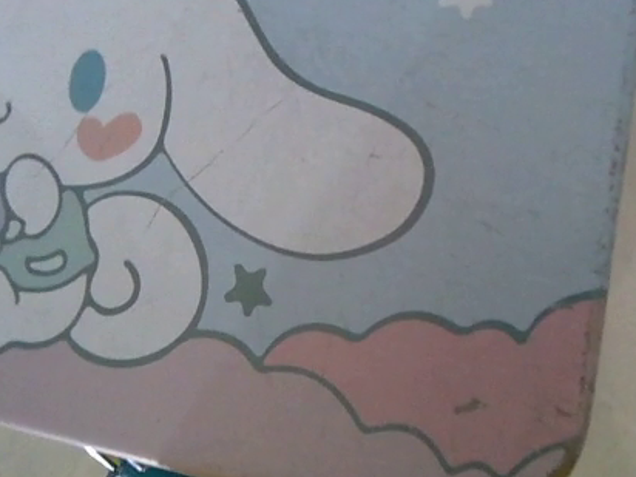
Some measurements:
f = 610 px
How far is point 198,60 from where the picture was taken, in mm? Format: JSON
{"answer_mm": 76}
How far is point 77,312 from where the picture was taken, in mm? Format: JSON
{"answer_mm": 76}
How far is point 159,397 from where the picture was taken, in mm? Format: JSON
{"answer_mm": 71}
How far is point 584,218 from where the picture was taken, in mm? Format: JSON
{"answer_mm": 61}
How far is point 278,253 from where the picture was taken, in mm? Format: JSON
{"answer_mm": 69}
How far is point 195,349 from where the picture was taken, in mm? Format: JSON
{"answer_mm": 70}
